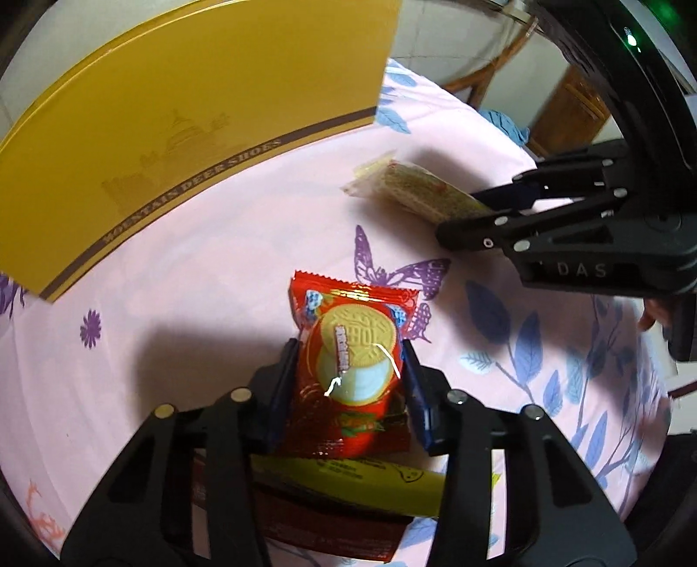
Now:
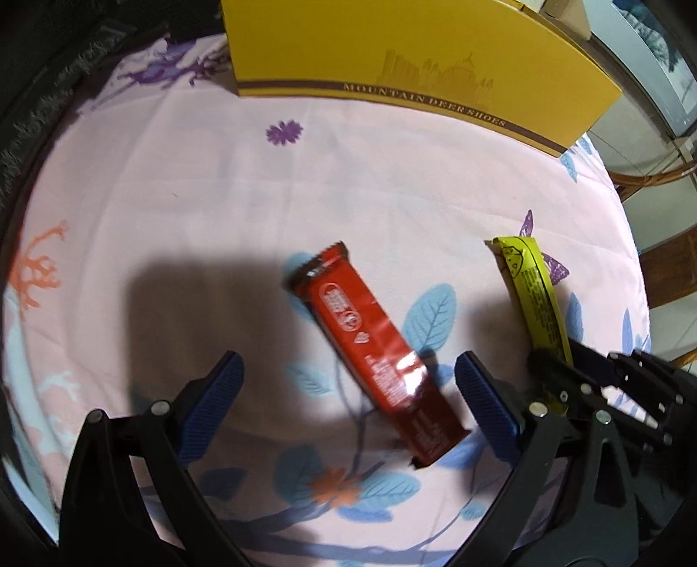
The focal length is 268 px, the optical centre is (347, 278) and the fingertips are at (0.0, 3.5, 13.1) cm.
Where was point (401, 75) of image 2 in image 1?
[134, 192]
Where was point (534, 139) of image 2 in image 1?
[330, 127]
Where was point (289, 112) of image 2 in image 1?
[86, 299]
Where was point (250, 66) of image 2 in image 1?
[35, 279]
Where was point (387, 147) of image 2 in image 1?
[162, 283]
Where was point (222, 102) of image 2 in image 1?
[45, 316]
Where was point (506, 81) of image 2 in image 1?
[239, 99]
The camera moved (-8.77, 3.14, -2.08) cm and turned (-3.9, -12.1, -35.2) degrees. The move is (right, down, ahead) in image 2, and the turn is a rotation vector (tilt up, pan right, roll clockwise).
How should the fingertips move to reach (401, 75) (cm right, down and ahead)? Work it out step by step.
Match in image 1: (134, 192)
Lens distortion: too large to triangulate
Depth by eye ≈ 15.4 cm
Right of the camera ≈ 4.0 cm
Down from the camera ≈ -15.0 cm
Offset = (right, down, depth) − fingertips = (4.0, -15.0, 15.4) − (0.0, 3.5, 13.1) = (4.0, -18.5, 2.3) cm
Between the fingers? no
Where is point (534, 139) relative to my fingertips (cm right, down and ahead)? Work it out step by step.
Match in image 1: (330, 127)
Lens distortion: too large to triangulate
Depth by eye ≈ 18.7 cm
Right of the camera ≈ 18.2 cm
Down from the camera ≈ -13.4 cm
Offset = (right, down, depth) − fingertips = (18.2, -13.4, 18.7) − (0.0, 3.5, 13.1) = (18.2, -16.9, 5.6) cm
Between the fingers? no
